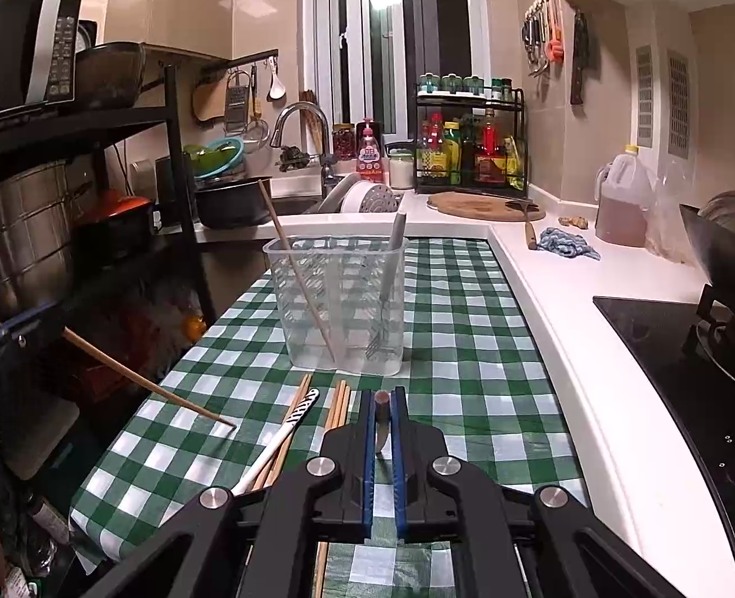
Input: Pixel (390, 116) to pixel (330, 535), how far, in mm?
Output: 1501
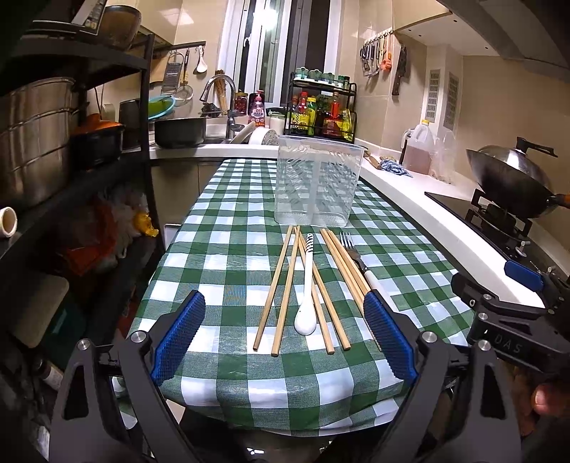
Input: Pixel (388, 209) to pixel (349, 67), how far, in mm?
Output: 1176
